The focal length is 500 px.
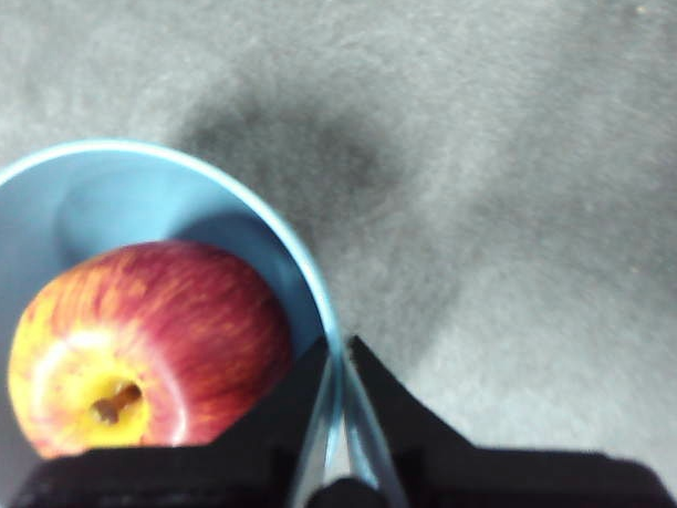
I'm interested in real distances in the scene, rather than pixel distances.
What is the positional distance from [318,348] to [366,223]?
6.1cm

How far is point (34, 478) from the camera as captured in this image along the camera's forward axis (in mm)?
53

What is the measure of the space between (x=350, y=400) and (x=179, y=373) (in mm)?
44

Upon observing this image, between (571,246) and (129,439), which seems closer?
(129,439)

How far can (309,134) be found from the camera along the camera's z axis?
0.552 feet

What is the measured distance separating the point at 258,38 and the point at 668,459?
7.50 inches

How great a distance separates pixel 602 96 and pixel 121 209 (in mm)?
148

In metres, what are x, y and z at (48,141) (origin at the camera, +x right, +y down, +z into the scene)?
(-0.113, -0.044, 0.195)

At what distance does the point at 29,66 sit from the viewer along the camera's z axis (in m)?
0.191

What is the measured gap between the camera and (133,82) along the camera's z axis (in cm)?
18.1

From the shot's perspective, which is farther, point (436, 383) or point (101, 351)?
point (436, 383)

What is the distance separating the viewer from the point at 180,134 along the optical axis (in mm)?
180

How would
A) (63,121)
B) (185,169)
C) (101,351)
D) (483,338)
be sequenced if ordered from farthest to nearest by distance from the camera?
1. (63,121)
2. (483,338)
3. (185,169)
4. (101,351)

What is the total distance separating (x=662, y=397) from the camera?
0.509ft

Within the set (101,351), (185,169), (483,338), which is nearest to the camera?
(101,351)

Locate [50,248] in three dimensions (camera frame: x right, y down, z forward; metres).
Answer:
(-0.090, -0.002, 0.157)

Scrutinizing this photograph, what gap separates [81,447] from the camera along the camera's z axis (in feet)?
0.412

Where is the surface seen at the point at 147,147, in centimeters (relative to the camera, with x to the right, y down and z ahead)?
(-4.7, -2.6, 12.3)

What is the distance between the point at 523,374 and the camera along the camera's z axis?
0.165 meters

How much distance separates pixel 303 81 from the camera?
6.52 inches

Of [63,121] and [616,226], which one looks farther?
[63,121]

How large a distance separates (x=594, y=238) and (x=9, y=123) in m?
0.218
